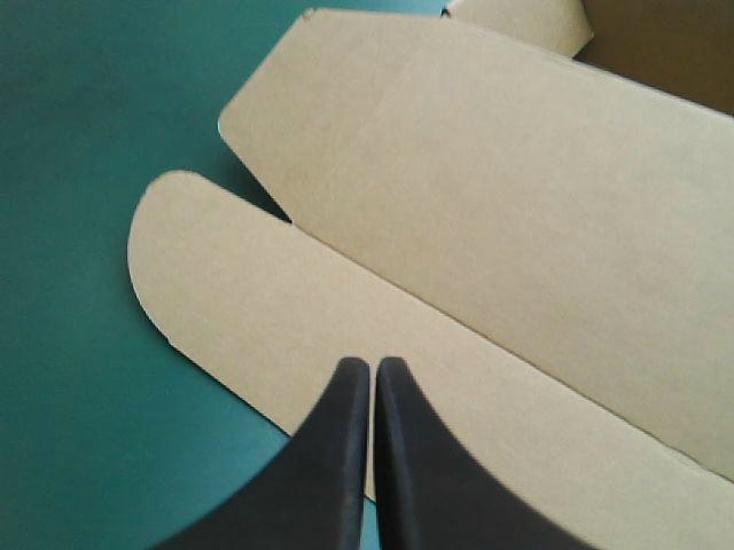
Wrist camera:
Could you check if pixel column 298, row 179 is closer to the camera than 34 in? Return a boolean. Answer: true
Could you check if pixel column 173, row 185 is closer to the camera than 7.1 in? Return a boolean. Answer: false
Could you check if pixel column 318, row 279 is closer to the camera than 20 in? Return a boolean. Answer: true
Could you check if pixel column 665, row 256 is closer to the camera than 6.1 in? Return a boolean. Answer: false
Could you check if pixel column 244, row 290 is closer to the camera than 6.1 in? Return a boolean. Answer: false
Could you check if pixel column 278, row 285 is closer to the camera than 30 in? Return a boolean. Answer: true
